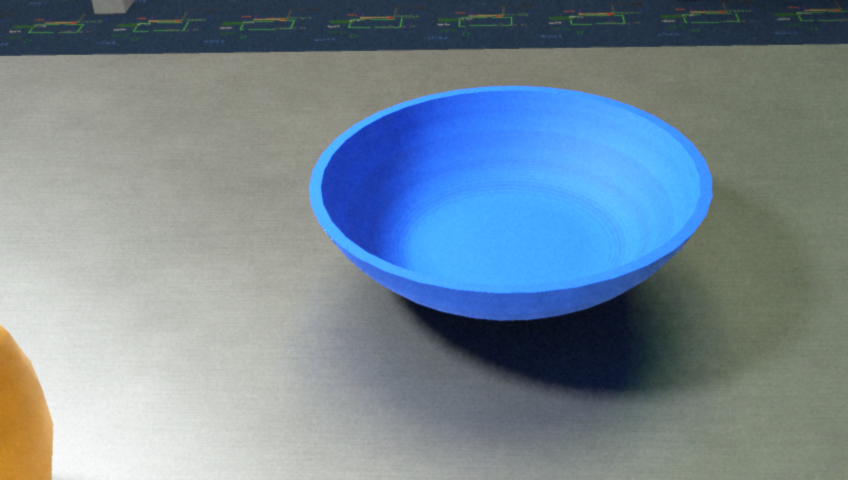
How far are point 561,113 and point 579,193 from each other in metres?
0.025

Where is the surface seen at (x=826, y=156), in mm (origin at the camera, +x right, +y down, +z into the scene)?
(124, -26, 334)

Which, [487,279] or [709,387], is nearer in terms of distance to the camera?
[709,387]

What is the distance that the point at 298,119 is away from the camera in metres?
0.370

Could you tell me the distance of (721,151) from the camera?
1.112ft

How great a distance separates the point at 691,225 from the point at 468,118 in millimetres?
88

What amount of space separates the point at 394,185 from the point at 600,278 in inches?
3.39

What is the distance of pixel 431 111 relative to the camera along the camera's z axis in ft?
1.046

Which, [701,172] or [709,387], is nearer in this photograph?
[709,387]

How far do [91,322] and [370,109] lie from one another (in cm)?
13.3

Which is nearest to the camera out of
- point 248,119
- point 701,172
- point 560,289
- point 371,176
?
point 560,289

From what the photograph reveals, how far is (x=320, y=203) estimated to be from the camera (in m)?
0.273

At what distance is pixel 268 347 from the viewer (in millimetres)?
269

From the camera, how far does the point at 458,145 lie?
32.1 centimetres

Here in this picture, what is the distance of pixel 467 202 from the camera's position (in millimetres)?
313

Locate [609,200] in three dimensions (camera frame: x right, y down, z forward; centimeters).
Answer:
(5.2, -1.1, 30.4)

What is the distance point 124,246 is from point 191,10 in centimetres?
191.3

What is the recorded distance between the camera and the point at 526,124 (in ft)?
1.054

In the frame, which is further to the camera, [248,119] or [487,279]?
[248,119]

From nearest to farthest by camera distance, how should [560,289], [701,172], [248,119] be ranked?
[560,289], [701,172], [248,119]

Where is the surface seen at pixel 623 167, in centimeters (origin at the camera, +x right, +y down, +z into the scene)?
(5.6, -2.0, 30.6)

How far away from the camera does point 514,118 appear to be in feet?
1.056

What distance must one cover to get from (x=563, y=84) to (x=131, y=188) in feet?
0.501
